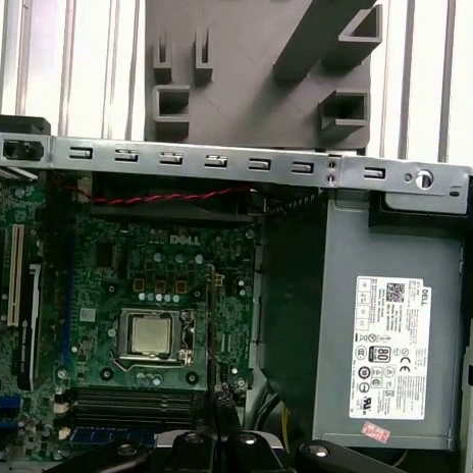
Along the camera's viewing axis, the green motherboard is 35.3 cm out.
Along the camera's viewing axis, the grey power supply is 21.8 cm out.
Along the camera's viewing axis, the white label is 21.9 cm out.
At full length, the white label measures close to 7.8 cm.
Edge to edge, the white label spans 4.2 cm.
